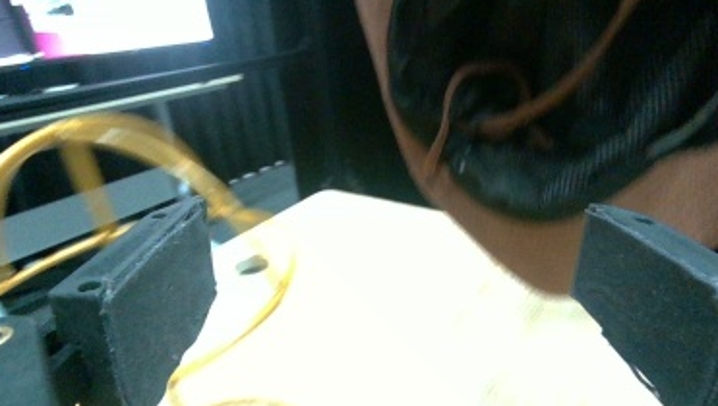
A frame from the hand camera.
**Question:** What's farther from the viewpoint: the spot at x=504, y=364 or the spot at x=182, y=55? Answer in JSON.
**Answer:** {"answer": "spot at x=182, y=55"}

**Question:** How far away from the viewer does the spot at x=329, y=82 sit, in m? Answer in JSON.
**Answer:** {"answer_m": 1.54}

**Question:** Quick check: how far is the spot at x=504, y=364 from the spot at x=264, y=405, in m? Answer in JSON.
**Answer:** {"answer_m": 0.21}

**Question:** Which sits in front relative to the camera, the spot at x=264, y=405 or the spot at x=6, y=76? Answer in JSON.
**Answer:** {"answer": "spot at x=264, y=405"}

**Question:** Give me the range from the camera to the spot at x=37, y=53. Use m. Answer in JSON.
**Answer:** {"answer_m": 1.36}

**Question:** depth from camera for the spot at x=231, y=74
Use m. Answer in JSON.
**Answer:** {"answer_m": 1.40}

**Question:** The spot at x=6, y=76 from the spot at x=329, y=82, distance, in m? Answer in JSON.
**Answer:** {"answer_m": 1.05}

